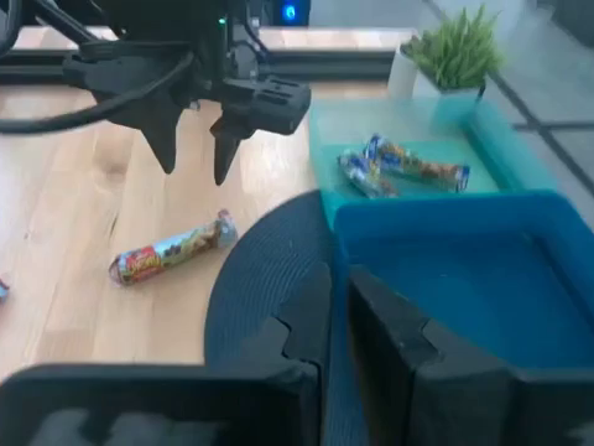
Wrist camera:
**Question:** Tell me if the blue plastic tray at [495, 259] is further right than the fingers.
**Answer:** yes

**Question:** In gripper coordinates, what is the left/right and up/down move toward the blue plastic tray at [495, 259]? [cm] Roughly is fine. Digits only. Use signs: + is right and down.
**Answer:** 22, 15

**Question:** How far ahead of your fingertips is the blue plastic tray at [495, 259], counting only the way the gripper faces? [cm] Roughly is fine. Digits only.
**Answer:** 32

